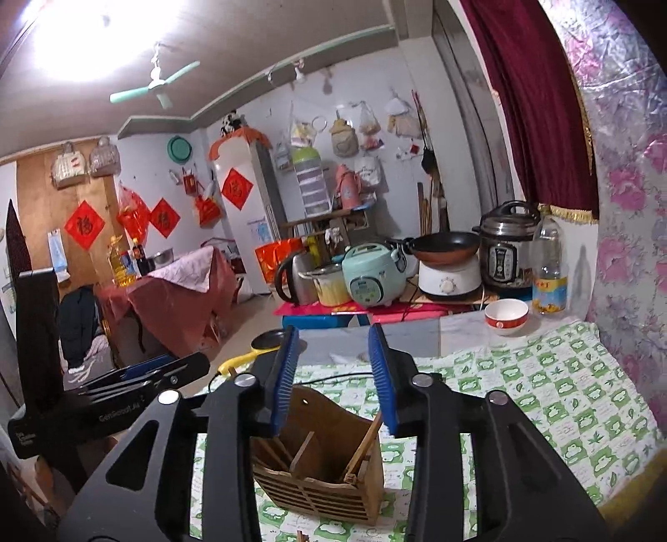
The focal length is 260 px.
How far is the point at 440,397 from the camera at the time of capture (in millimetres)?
65

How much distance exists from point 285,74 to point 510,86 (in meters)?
2.109

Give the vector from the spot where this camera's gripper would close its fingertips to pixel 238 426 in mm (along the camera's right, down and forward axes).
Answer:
(-27, 7, -72)

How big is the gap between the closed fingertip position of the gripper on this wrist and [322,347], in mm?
638

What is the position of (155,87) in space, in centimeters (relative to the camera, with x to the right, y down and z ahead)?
(-99.2, -99.9, 89.7)

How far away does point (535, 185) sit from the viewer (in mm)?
680

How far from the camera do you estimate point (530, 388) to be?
1.040 ft

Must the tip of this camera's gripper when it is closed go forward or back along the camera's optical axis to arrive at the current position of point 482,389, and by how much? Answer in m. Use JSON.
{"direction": "forward", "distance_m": 0.243}

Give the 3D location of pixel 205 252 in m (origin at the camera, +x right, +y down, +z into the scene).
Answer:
(-0.968, -0.105, 1.762)

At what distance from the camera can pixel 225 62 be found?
4.744 feet

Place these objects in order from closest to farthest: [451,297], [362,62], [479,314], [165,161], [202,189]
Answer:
1. [479,314]
2. [451,297]
3. [362,62]
4. [165,161]
5. [202,189]

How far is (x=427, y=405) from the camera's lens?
0.211 ft

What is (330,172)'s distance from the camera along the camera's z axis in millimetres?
2326

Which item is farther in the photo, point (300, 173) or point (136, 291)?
point (300, 173)

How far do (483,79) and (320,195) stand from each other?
6.043 feet

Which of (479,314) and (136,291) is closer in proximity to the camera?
(479,314)

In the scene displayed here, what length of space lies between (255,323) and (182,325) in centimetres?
74.7

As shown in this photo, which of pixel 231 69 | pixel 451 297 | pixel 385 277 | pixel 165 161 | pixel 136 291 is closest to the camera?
pixel 451 297

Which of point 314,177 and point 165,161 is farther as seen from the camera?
point 165,161

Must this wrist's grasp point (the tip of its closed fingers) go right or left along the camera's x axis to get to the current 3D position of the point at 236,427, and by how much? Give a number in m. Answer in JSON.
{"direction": "left", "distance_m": 0.028}

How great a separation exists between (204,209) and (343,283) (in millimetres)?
2427

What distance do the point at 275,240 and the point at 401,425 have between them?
2.501 metres

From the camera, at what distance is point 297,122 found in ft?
7.537

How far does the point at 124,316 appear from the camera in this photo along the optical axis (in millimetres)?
1228

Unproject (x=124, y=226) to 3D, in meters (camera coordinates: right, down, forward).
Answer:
(-1.953, -0.379, 1.788)

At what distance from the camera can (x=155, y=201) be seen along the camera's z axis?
217.8cm

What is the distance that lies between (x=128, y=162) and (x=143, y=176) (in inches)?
9.98
